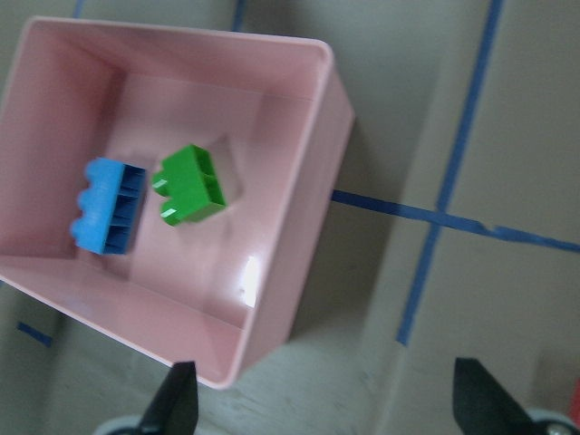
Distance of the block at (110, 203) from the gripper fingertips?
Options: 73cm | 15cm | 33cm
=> 33cm
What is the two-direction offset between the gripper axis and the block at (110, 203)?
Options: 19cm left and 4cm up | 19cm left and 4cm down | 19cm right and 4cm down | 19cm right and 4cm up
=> 19cm left and 4cm up
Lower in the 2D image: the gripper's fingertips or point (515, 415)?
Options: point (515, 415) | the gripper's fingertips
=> point (515, 415)
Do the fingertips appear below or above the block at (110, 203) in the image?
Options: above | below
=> below
